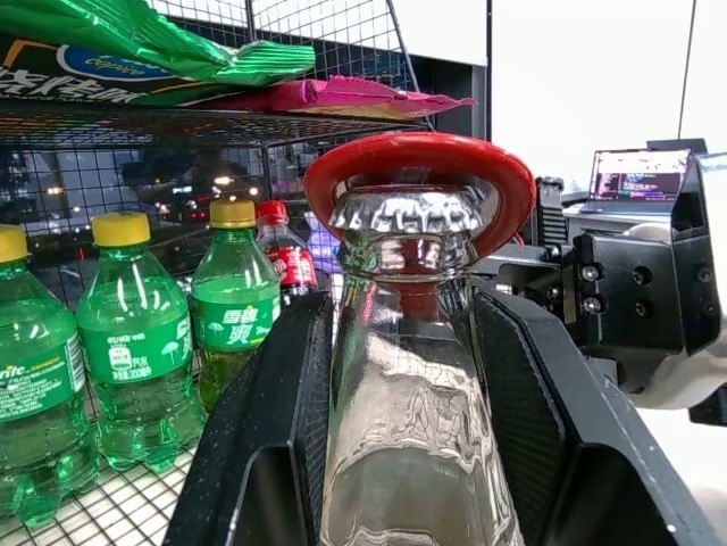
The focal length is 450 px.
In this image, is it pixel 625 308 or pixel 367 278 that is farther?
pixel 625 308

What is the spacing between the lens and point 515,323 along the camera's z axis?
0.08 m

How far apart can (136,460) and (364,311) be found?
27.0cm

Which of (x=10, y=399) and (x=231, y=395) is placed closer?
(x=231, y=395)

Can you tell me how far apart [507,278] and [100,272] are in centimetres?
22.7

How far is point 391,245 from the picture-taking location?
0.09 meters

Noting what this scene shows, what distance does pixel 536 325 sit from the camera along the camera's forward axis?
8.1 cm

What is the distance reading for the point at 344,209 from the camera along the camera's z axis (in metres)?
0.09

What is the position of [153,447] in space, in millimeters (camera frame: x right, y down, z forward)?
(-135, 111, 284)

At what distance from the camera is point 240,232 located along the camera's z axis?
1.017ft

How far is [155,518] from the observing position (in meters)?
0.25

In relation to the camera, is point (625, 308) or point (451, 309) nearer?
point (451, 309)

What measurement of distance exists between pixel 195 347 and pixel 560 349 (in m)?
0.29

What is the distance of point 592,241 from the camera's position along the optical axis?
135 mm

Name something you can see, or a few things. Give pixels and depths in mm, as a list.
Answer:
- cap (404, 214): 82 mm

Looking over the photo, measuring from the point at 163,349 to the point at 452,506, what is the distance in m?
0.22

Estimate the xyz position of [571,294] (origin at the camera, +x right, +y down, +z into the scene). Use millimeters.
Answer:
(68, 7, 147)

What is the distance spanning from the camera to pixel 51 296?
25.1 cm
